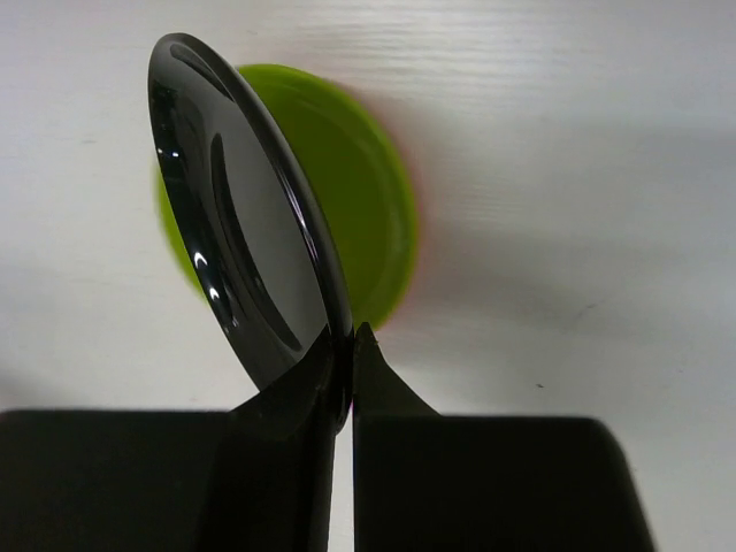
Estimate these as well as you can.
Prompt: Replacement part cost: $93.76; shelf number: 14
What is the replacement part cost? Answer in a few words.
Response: $93.76

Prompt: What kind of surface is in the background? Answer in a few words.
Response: A white, wood-grained surface

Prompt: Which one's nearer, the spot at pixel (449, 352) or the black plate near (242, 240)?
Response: black plate near (242, 240)

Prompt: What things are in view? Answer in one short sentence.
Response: A glossy black dish, a round green dish and the dark jaws of a gripper are in view.

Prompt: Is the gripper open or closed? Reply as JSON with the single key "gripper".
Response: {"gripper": "closed"}

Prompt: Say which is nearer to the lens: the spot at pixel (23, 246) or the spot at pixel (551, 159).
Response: spot at pixel (551, 159)

